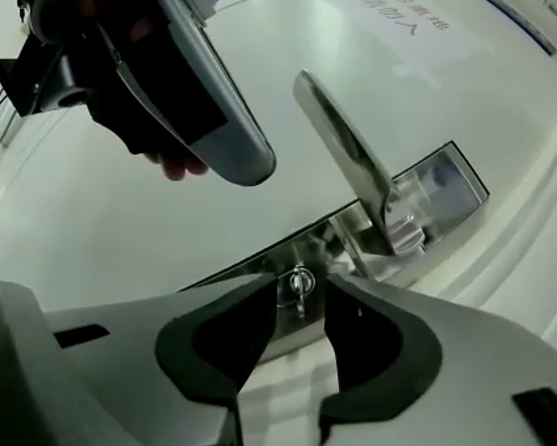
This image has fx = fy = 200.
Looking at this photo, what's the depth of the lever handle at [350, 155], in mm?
about 102 mm
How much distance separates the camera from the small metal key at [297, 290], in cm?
about 15.7 cm
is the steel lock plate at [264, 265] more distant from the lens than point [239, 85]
no
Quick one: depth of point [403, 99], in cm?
about 16.7 cm
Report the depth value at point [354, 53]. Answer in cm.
about 18.4 cm
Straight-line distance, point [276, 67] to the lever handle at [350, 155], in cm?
about 18.8 cm
